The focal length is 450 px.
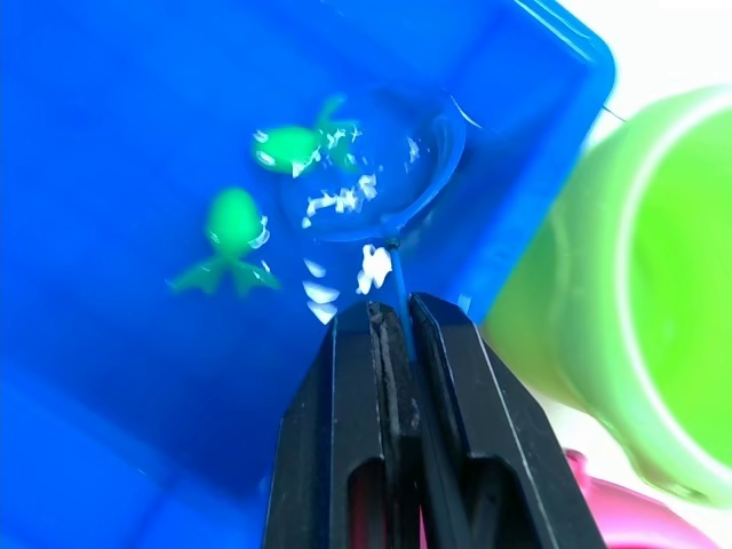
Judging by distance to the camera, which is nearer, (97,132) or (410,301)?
(410,301)

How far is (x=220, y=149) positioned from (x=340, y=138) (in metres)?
0.045

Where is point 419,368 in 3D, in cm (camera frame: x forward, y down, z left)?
(7.3, 1.6, -0.9)

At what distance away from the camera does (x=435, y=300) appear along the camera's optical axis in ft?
0.275

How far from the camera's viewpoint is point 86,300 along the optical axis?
15.2 cm

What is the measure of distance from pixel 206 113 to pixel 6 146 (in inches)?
2.72

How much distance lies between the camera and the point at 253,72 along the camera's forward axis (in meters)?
0.173

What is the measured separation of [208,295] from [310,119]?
0.077m

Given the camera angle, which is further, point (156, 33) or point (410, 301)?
point (156, 33)

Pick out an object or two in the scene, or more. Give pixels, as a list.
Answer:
- net (378, 173)

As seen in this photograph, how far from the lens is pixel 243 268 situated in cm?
16.1

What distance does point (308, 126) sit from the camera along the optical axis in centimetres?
17.1

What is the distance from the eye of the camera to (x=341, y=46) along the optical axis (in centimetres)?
17.4

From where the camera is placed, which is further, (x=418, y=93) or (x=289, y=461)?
(x=418, y=93)

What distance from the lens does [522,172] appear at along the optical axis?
12.6cm

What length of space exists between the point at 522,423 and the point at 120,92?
0.177 metres

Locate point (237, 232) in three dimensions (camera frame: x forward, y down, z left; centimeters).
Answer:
(15.8, -1.4, 4.5)

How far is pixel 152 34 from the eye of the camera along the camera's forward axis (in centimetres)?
17.1
